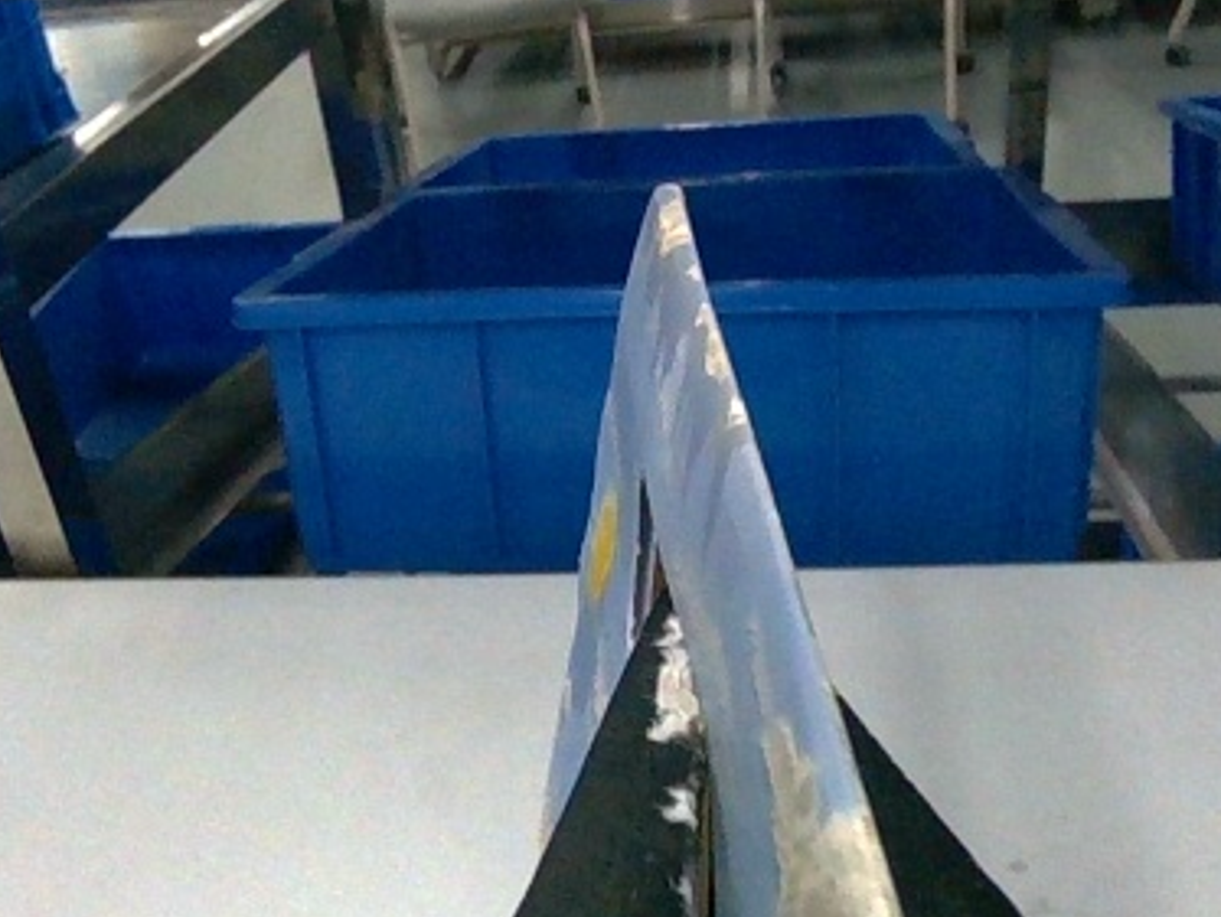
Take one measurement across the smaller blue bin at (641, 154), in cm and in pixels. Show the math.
True size ≈ 47.6 cm
Endpoints: (437, 165), (966, 138)
Size in the image = √((966 − 437)² + (165 − 138)²) = 530 px
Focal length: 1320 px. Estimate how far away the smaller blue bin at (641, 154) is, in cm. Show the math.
Distance = focal length × true size / size in the image = 1320 × 47.6 / 530 = 118.6 cm
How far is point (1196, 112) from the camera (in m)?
1.162
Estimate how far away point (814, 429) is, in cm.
70.2
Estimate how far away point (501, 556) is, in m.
0.757
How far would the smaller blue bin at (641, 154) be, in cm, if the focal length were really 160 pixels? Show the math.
Distance = focal length × true size / size in the image = 160 × 47.6 / 530 = 14.4 cm
